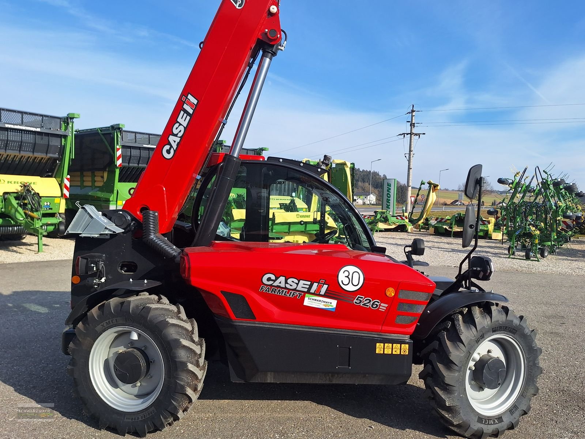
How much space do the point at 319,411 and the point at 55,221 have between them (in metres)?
9.16

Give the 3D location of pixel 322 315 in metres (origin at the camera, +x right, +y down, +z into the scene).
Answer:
(0.22, 0.70, 3.14)

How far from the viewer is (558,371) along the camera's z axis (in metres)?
4.53

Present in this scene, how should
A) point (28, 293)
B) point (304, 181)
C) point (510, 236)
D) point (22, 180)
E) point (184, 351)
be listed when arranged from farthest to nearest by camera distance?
point (510, 236) → point (22, 180) → point (28, 293) → point (304, 181) → point (184, 351)

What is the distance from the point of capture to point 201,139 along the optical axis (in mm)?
3561

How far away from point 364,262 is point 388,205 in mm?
22535

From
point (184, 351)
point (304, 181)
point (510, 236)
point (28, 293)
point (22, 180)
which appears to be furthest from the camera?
point (510, 236)

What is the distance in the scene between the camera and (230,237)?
3.73 metres

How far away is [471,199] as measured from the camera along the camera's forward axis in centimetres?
324

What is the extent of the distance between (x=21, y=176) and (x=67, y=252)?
83.4 inches

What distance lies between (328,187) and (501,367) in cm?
193

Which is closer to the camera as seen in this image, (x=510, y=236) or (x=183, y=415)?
(x=183, y=415)

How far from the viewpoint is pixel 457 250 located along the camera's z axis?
15.3 m

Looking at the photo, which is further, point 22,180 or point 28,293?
point 22,180

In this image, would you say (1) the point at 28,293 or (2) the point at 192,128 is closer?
(2) the point at 192,128

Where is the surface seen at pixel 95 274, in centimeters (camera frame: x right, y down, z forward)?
(-156, 44, 342)

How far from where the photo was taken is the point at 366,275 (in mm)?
3109

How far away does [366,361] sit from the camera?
3184 mm

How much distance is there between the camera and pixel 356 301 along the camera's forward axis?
3.12 metres

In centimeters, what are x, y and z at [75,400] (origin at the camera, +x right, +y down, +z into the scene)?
(-176, 147, 350)

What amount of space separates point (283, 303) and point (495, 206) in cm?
1417

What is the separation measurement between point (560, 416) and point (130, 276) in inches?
145

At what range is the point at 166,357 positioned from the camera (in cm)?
308
